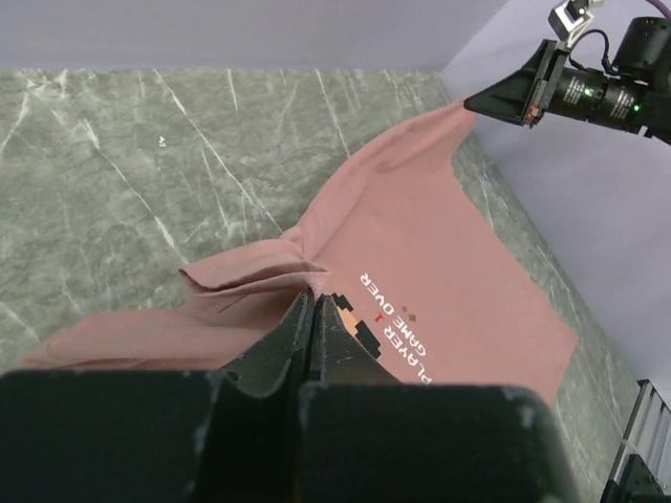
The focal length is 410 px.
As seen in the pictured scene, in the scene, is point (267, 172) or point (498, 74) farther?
point (498, 74)

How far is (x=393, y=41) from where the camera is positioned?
25.45 inches

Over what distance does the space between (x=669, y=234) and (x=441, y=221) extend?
38.7 cm

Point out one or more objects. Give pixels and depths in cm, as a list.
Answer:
- shirt [419, 241]: 55.1 cm

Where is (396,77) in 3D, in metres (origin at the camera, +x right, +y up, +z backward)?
(0.110, 0.310, -0.715)

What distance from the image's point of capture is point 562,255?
30.24 inches

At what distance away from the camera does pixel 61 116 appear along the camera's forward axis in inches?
14.04

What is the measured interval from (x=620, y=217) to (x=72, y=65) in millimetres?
802

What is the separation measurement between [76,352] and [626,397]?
798 mm

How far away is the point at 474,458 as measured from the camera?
0.098 ft

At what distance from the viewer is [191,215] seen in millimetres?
385

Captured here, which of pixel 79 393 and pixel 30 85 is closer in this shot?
pixel 79 393

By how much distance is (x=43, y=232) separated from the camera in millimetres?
310

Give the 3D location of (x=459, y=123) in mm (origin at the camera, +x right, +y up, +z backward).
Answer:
(179, 187, -583)

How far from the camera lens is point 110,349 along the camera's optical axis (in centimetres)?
28.0

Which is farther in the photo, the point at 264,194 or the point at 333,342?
the point at 264,194

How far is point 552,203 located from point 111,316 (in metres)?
0.74

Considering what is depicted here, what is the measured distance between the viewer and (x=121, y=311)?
0.32m
